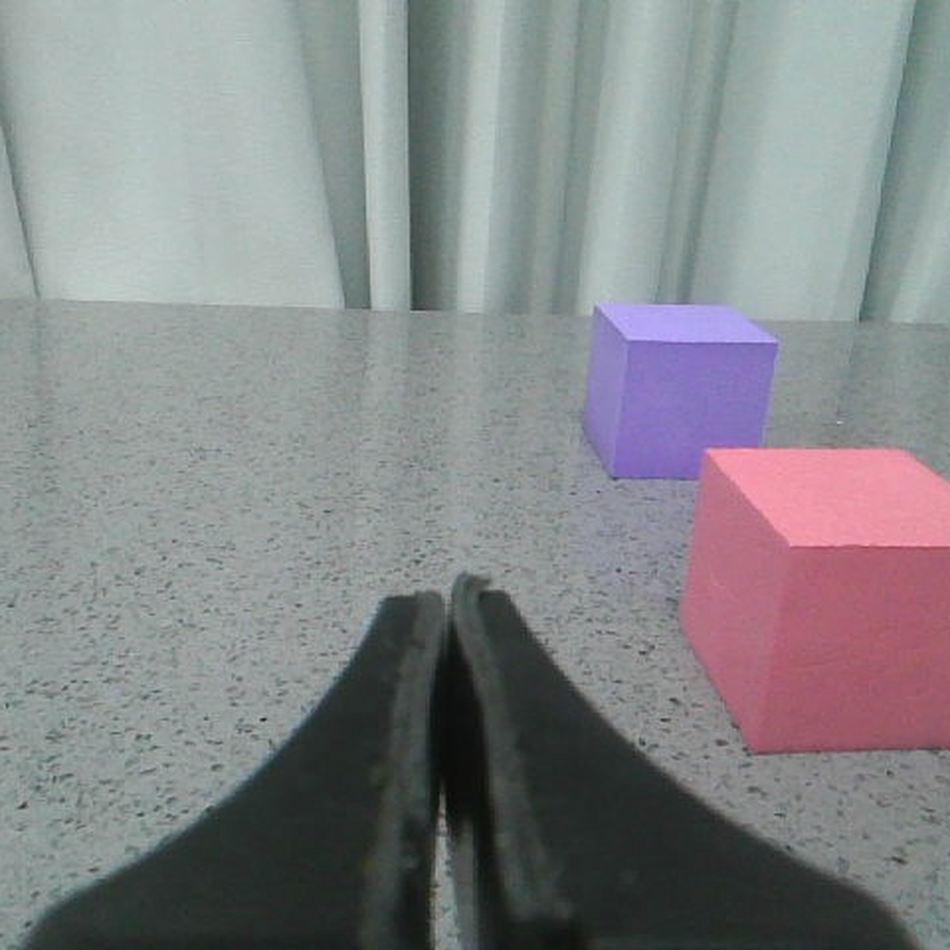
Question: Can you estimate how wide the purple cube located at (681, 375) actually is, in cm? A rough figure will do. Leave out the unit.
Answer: 8

